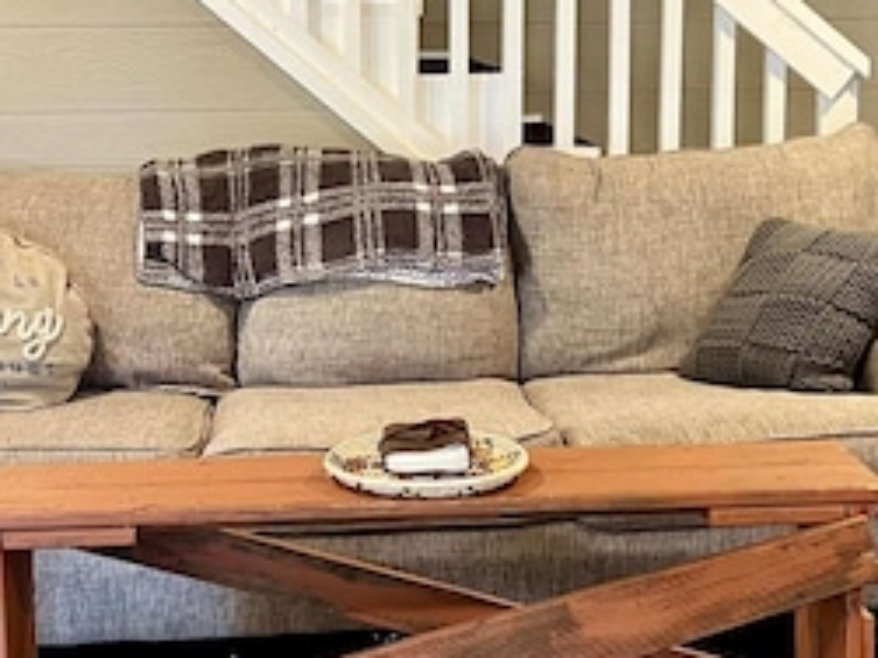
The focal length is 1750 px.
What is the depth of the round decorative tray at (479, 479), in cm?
261.1
